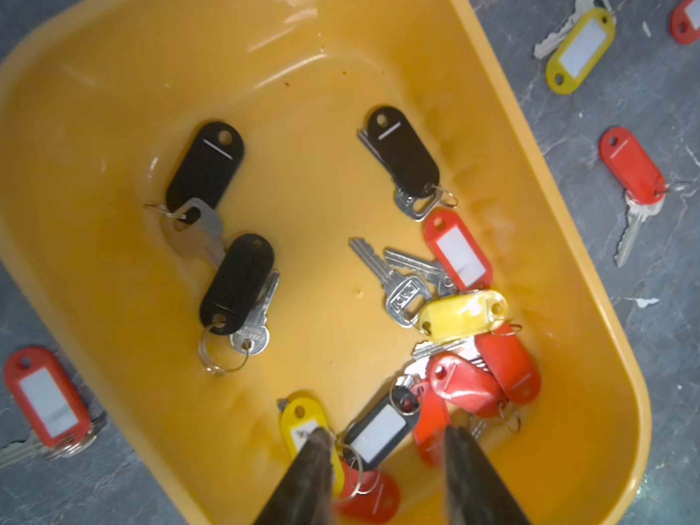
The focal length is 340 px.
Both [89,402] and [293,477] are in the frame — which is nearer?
[293,477]

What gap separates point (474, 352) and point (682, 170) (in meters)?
0.167

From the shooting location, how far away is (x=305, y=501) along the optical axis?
0.232ft

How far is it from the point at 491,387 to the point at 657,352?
0.115 m

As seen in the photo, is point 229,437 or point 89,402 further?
point 89,402

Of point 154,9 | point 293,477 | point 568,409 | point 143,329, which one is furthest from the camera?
point 568,409

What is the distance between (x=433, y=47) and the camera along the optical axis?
0.437 feet

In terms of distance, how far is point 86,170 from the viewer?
142 mm

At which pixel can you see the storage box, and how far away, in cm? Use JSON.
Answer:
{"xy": [80, 117], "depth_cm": 13.0}

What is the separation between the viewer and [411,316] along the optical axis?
7.11 inches

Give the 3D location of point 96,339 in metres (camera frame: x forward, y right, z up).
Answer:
(0.125, -0.084, -0.024)

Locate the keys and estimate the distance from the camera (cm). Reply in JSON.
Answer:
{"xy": [462, 380], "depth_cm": 18.1}

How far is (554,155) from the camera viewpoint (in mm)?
179

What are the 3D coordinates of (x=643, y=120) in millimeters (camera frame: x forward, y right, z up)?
(179, 174, 79)

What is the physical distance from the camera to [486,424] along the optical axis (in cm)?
18.6

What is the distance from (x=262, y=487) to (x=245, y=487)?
0.011 meters

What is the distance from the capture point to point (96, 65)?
119mm

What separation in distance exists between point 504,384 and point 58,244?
20.5 cm

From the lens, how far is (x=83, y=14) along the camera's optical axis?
0.106 meters
